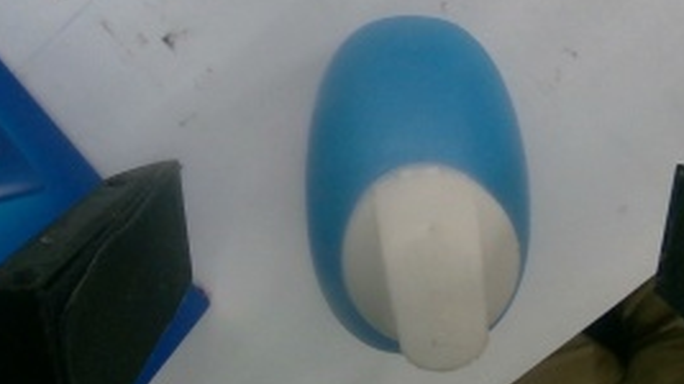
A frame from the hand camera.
The white cap is approximately 3.2 centimetres in width.
